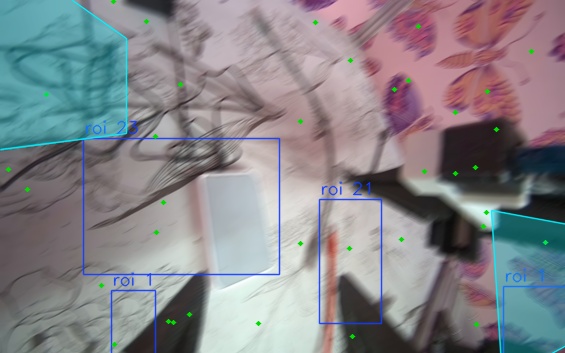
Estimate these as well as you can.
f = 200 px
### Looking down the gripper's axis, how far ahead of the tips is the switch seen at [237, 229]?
9.4 cm or so.

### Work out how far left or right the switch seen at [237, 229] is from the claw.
It's 3.3 cm to the left.

